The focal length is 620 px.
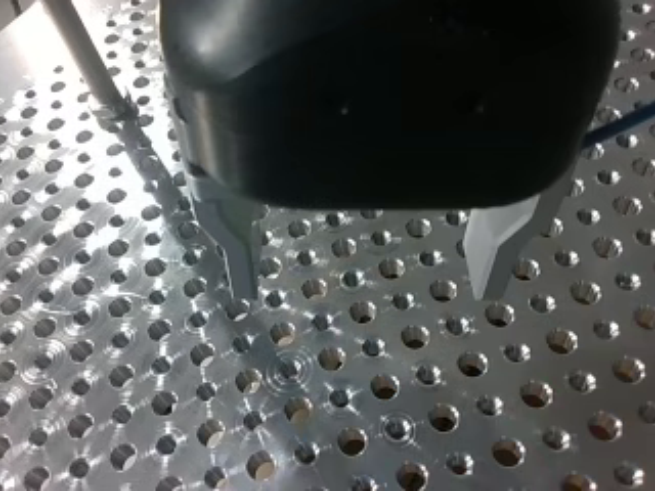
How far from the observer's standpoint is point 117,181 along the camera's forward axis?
266 mm

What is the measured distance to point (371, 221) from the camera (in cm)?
23.3

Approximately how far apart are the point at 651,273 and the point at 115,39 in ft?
0.899

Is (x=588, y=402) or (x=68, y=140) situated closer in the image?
(x=588, y=402)

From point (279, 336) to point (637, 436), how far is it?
4.49 inches

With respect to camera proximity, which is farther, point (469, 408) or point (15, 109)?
point (15, 109)

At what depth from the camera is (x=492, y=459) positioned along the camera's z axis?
17.7cm

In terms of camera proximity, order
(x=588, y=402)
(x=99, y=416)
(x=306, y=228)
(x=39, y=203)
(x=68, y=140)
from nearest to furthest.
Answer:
(x=588, y=402) < (x=99, y=416) < (x=306, y=228) < (x=39, y=203) < (x=68, y=140)

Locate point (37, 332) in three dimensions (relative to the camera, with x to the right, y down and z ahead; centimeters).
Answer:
(-10.7, 3.2, 22.8)

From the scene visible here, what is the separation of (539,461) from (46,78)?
0.940 feet

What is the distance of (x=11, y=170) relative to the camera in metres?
0.280

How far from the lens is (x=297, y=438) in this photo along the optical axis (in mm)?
189

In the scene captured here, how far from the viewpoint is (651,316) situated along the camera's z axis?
0.198 m

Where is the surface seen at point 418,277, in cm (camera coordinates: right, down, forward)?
(3.2, 1.1, 21.6)

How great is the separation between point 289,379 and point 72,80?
0.203m

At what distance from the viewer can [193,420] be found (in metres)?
0.197

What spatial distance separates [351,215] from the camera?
0.237 m

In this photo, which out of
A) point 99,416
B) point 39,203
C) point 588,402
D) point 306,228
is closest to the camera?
point 588,402

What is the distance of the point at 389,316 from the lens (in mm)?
209

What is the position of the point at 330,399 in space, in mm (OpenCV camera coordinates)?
(1, 49, 195)

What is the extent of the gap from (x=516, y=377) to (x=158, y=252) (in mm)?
138

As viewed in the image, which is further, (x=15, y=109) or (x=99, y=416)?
(x=15, y=109)

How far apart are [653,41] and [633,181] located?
78mm
